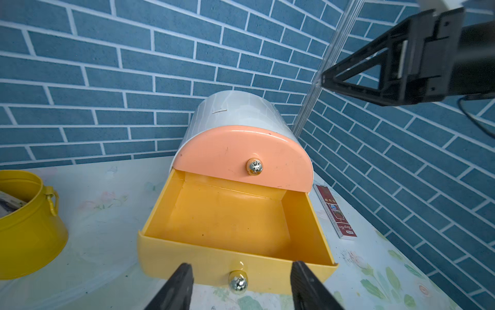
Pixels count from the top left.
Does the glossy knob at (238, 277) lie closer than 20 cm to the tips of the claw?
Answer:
yes
